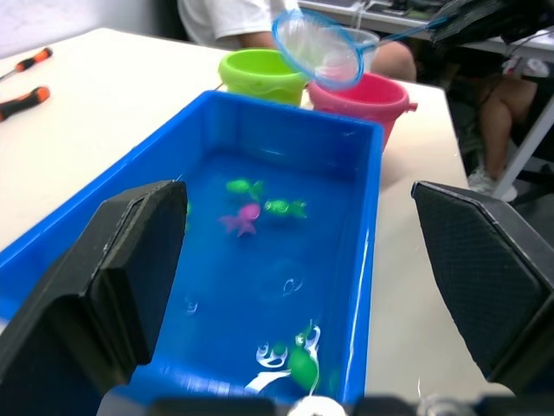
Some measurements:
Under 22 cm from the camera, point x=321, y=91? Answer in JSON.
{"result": false}
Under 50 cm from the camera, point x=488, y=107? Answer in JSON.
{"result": false}
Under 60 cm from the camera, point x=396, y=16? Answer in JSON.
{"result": false}
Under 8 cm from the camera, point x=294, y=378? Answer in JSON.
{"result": false}
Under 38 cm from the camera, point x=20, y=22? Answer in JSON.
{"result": false}
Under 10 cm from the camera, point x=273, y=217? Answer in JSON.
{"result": false}
